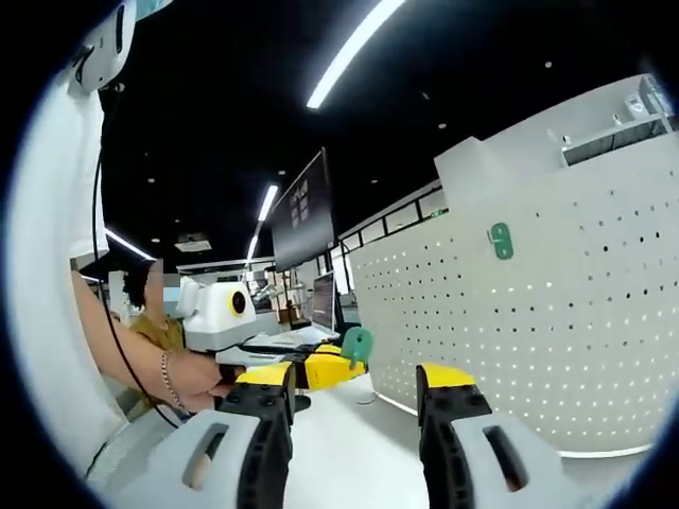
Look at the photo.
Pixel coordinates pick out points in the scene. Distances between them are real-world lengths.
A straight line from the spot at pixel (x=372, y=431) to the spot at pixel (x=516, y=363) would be 299 mm long.
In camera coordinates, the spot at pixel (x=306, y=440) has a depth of 332 mm.
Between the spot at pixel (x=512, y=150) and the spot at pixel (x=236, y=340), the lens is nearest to the spot at pixel (x=236, y=340).
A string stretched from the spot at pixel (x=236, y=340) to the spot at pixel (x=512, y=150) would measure 3028 mm.
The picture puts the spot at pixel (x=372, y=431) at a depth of 347 mm.
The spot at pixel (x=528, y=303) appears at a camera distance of 198 mm.
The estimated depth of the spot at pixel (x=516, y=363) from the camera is 208 mm.
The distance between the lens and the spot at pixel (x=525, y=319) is 201 mm.
